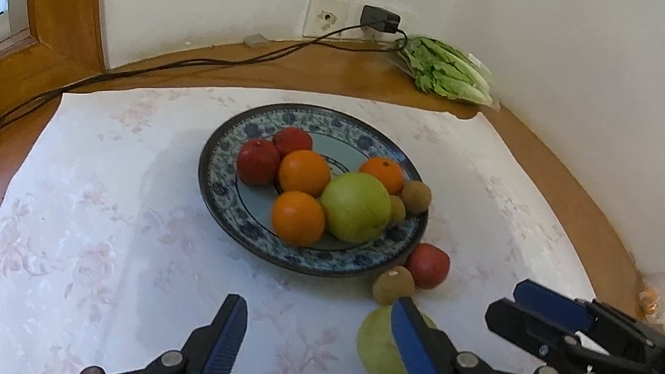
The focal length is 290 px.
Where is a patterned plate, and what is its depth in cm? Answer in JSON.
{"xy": [346, 140], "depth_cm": 26.5}
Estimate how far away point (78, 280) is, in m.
0.136
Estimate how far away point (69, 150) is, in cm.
19.1
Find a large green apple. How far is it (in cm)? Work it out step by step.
Pixel: (357, 203)
Edges: (348, 173), (365, 241)
Apparent size = √((365 − 348)² + (241 − 173)²) = 70 px
Actual size ≈ 4.4 cm
Depth = focal length × actual size ÷ apparent size = 290 × 4.4 ÷ 70 = 18.2 cm
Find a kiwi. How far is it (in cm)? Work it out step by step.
Pixel: (394, 283)
Edges: (372, 293), (413, 277)
Apparent size = √((413 − 372)² + (293 − 277)²) = 44 px
Actual size ≈ 2.7 cm
Depth = focal length × actual size ÷ apparent size = 290 × 2.7 ÷ 44 = 17.8 cm
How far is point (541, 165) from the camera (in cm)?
42.4
